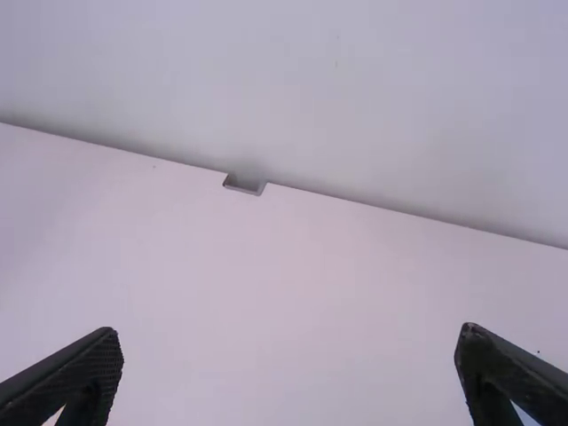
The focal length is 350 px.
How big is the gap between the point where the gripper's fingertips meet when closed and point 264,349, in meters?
0.315

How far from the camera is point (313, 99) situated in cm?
44.4

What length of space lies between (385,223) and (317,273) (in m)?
0.134

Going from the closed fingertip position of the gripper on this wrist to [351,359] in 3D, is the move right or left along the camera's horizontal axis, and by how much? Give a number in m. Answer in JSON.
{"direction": "right", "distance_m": 0.072}

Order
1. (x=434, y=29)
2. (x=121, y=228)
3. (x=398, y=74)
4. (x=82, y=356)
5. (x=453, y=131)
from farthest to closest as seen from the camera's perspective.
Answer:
(x=121, y=228), (x=453, y=131), (x=398, y=74), (x=434, y=29), (x=82, y=356)

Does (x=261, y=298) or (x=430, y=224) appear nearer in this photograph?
(x=261, y=298)

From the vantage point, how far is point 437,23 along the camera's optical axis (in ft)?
1.113

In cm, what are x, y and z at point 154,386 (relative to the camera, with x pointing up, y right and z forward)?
(-17.7, -13.6, 36.2)

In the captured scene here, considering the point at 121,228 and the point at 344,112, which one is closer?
the point at 344,112

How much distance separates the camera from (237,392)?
14.15 inches

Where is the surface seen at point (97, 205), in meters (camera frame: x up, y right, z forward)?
(0.017, -0.281, 0.516)

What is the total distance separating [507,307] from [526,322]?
0.98 inches

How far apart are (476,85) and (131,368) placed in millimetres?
481

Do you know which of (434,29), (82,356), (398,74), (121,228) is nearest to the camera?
(82,356)

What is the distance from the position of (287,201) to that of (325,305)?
0.175m

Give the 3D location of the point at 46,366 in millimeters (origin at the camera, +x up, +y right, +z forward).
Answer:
(-30, -49, 70)

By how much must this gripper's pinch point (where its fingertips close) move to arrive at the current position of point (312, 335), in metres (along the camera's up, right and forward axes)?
(-0.100, 0.031, 0.304)

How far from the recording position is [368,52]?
0.380 metres

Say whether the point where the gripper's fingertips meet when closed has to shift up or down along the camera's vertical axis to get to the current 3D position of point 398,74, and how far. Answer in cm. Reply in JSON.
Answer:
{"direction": "up", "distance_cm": 19.4}

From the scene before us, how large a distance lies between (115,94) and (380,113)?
40.1 cm

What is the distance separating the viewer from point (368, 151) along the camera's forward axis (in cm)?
47.7

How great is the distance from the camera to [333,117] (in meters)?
0.455

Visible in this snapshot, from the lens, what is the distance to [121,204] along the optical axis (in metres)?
0.518

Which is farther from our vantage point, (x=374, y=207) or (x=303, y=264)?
(x=374, y=207)

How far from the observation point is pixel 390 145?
460mm

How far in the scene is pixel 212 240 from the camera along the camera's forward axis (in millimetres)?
480

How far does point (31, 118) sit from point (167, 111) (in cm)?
31.2
